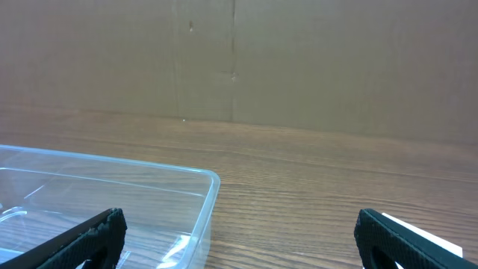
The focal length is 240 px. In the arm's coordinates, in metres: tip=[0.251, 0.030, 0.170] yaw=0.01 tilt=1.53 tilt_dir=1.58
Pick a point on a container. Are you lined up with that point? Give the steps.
Container: at (60, 186)
Spot straight below the gripper: below the picture
Error right in the picture ≈ -0.230 m
Error up in the picture ≈ 0.182 m
Picture right, in the arm's axes = (cos(yaw), sin(yaw)) = (cos(0.01), sin(0.01)) = (1.000, 0.010)
Picture up, in the arm's axes = (-sin(yaw), cos(yaw)) = (-0.010, 1.000)
Move = error right * picture right + error up * picture up = -0.230 * (1.000, 0.010) + 0.182 * (-0.010, 1.000) = (-0.232, 0.180) m
Goal = tip + move = (0.251, 0.030) + (-0.232, 0.180) = (0.019, 0.210) m
Length of the move = sqrt((-0.232)^2 + 0.180^2) = 0.294 m
Lined up (within 0.02 m)? 0.294 >= 0.02, so no
